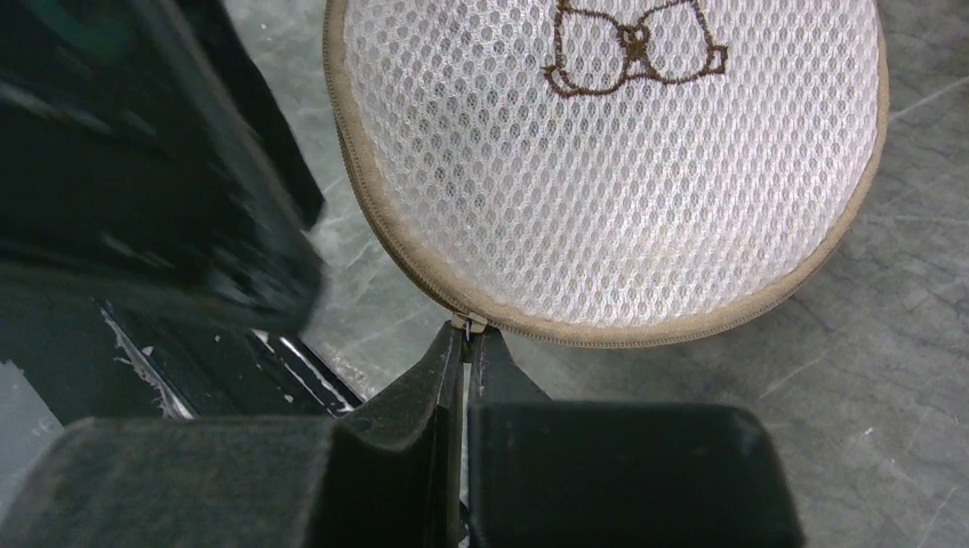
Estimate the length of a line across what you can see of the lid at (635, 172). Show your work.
Physical size ~ 14.5 cm
Edges: (350, 172), (873, 172)
Size in the image = 873 - 350 = 523 px
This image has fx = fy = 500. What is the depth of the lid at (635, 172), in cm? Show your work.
Distance = focal length * physical size / size in the image = 500 * 14.5 / 523 = 13.9 cm
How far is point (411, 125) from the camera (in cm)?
13.6
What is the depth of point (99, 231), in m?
0.069
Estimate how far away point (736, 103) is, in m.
0.133
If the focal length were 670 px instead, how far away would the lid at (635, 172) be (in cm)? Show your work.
Distance = focal length * physical size / size in the image = 670 * 14.5 / 523 = 18.6 cm
